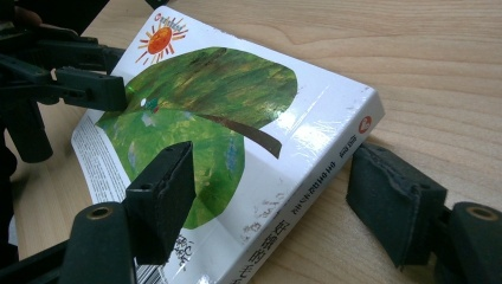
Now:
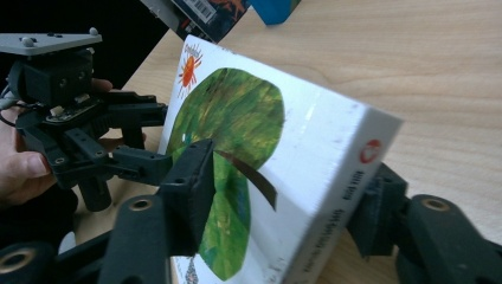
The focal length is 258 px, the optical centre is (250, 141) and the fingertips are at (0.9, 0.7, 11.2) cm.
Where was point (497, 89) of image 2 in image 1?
[452, 51]
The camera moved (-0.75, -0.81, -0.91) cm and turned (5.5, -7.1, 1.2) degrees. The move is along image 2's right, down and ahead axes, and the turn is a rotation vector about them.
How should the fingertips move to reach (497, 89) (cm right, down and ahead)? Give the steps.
Same point in image 1: (452, 51)
Lens distortion: small
With the camera's turn undone = (452, 51) rotated by (-5.5, 7.1, -1.2) degrees = (500, 65)
Shift in y = 65 - 89 = -24 px
Pixels from centre = 65 - 141 = -76 px
Depth = (focal length × move down - pixels from centre × move ahead) / shift = (258 × (-0.81) - (-76) × (-0.91)) / (-24) = (-208.98 - 69.16) / (-24) = -278.14 / (-24) = 11.6 cm
Right of the camera = (x - centre x) × depth / focal length = (497 - 250) × 11.6 / 258 = 11.1 cm
Down from the camera = (y - centre y) × depth / focal length = (89 - 141) × 11.6 / 258 = -2.3 cm
From the fingertips = (right, down, depth) - fingertips = (11.1, -2.3, 11.6) - (0.9, 0.7, 11.2) = (10.2, -3.0, 0.4) cm
Between the fingers? no
